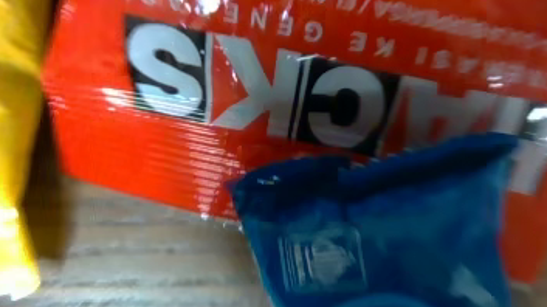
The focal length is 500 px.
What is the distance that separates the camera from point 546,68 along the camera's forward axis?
0.091m

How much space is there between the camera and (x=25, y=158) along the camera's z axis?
4.33 inches

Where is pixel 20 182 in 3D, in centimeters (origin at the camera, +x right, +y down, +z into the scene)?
(-5.1, 0.6, 11.0)

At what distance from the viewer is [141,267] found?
0.397 feet

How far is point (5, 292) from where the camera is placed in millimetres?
117

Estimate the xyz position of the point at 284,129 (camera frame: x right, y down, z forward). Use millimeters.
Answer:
(3, -5, 101)

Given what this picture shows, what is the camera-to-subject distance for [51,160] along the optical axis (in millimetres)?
120

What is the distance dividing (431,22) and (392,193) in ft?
0.103

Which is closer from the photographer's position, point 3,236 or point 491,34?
point 491,34

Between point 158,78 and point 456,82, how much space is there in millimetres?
56

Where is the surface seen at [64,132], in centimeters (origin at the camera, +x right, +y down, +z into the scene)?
(-4.2, -0.4, 10.9)

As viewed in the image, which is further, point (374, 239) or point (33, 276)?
point (33, 276)

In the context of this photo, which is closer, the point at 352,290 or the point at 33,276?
the point at 352,290

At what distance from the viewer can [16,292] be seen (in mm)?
117

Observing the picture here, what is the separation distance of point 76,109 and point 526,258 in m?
0.104

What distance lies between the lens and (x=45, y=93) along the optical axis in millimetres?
107

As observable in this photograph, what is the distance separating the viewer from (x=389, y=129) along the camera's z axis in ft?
0.320

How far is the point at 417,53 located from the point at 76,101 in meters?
0.067

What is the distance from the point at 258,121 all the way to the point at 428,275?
0.044 meters

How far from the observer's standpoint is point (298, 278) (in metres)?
0.092

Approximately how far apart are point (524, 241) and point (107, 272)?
0.098m
